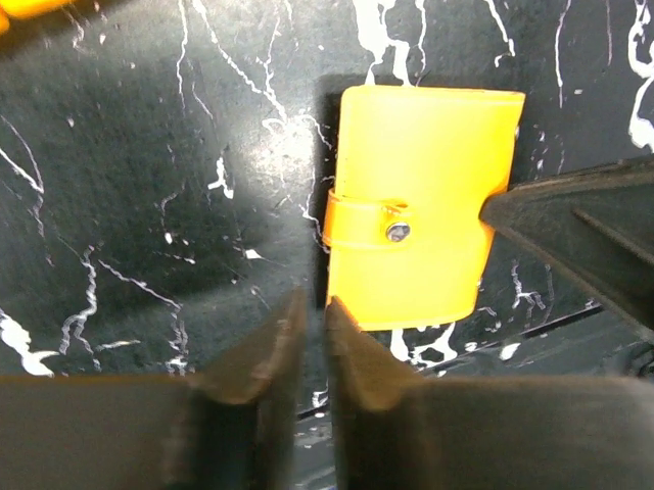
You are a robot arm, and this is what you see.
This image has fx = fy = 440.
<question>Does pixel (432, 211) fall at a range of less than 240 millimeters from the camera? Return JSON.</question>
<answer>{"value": true}</answer>
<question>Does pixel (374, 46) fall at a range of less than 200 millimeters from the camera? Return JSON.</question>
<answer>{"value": true}</answer>
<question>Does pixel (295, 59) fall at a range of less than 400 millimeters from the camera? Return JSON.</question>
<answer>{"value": true}</answer>
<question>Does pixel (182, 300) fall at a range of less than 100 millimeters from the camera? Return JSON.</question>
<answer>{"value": false}</answer>
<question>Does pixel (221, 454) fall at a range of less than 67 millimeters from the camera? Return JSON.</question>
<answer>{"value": true}</answer>
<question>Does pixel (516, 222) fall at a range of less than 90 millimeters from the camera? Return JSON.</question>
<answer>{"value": false}</answer>
